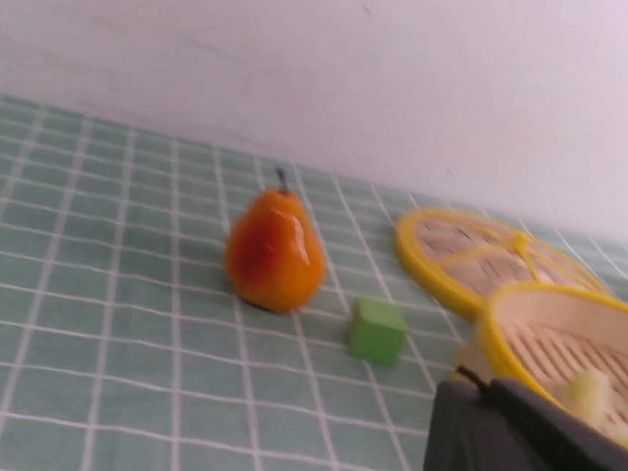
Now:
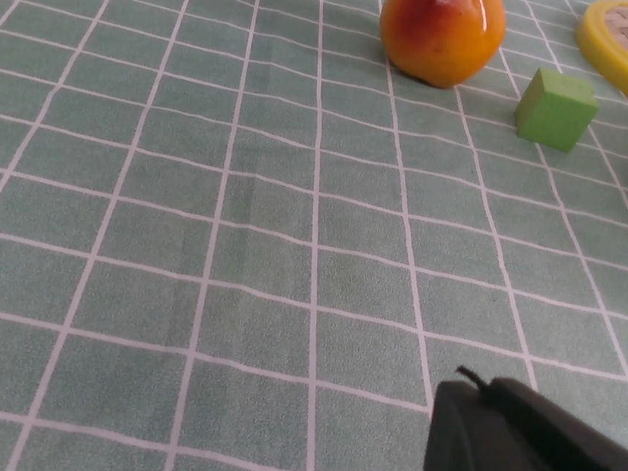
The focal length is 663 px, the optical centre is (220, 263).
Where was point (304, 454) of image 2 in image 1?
out of view
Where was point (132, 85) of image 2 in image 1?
[1, 345]
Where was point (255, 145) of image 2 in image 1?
[119, 395]
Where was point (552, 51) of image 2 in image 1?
[374, 263]
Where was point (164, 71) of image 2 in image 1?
[33, 328]
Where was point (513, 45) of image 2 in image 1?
[341, 261]
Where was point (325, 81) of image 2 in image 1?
[181, 318]
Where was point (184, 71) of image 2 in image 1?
[51, 323]
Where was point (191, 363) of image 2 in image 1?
out of view
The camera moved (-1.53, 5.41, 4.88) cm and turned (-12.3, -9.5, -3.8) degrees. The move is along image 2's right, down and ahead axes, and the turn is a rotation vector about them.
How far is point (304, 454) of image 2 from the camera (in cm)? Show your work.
Same point in image 1: out of view, so can't triangulate
Depth ≈ 23.9 cm
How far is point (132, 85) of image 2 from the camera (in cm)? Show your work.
Same point in image 1: (1, 345)
Lens distortion: small
Without the rotation = (1, 345) rotated by (12.3, 9.5, 3.8) degrees = (118, 191)
Disparity in y = 191 − 85 = 106 px
Pixels from centre = 191 − 263 = -72 px
Depth = (focal length × move down − pixels from centre × move ahead) ÷ disparity = (663 × 5.41 − (-72) × 4.88) ÷ 106 = (3586.83 − (-351.36)) ÷ 106 = 3938.19 ÷ 106 = 37.2 cm
